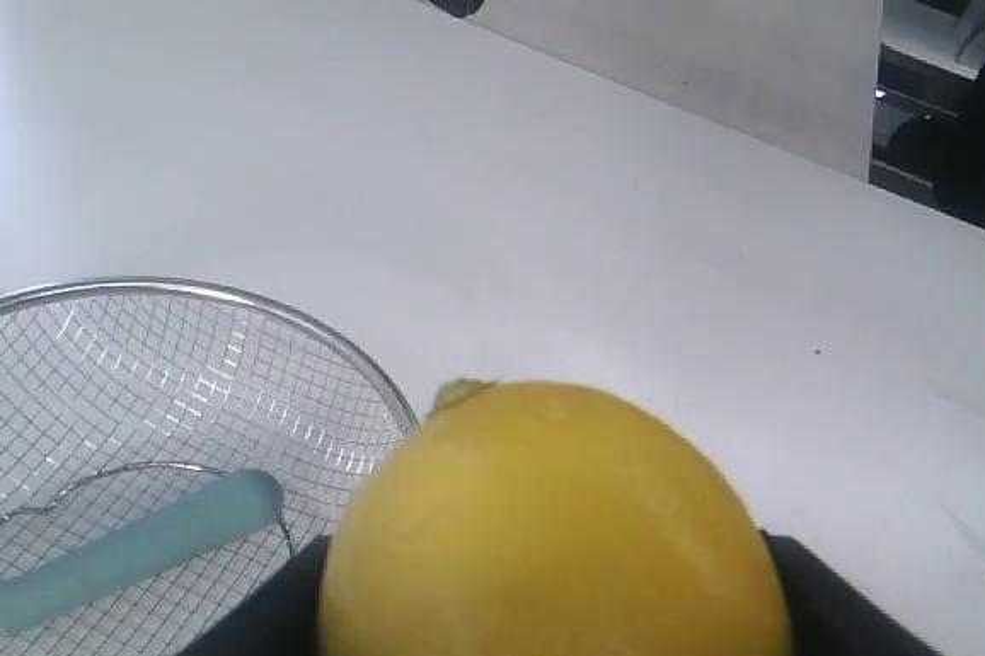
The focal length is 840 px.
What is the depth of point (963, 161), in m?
1.321
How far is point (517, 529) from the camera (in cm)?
8.6
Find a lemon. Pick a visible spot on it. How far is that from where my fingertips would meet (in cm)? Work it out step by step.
Where the fingertips would meet: at (555, 593), depth ≈ 12.0 cm
Lemon: at (554, 621), depth ≈ 8.2 cm
Forward = object depth - fingertip depth = 8.2 - 12.0 = -3.8 cm
Right of the fingertips ≈ -0.1 cm
Down from the fingertips ≈ -0.7 cm
Total distance = √(forward² + right² + down²) = √((-3.8)² + (-0.1)² + (-0.7)²) = 3.9 cm
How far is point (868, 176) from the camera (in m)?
0.630
